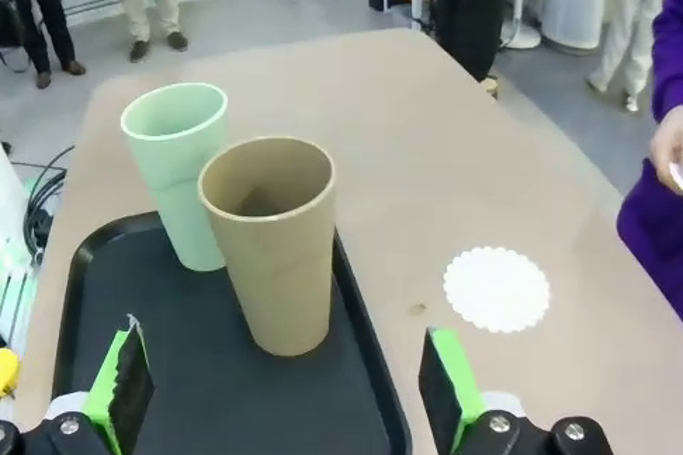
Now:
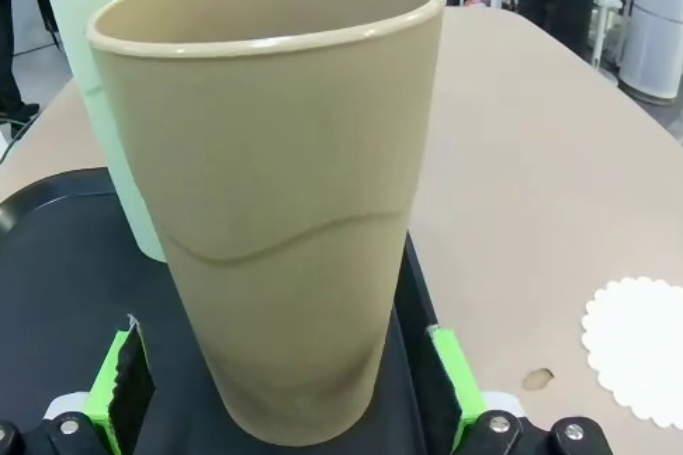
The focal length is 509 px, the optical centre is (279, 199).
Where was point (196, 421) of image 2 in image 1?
[242, 354]
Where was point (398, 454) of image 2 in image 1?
[345, 354]
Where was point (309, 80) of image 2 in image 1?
[291, 224]
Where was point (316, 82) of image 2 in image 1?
[293, 224]
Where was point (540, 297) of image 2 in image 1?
[419, 265]
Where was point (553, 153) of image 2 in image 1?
[435, 165]
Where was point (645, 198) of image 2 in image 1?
[498, 191]
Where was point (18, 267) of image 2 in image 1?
[106, 288]
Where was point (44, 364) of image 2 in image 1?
[147, 342]
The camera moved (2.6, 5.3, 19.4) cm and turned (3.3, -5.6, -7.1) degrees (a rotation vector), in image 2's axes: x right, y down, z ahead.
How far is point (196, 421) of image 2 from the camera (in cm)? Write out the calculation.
Same point in image 1: (242, 354)
Lens distortion: too large to triangulate
Depth ≈ 19.3 cm
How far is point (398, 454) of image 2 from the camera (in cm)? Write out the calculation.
Same point in image 1: (345, 354)
Lens distortion: too large to triangulate
Depth ≈ 17.4 cm
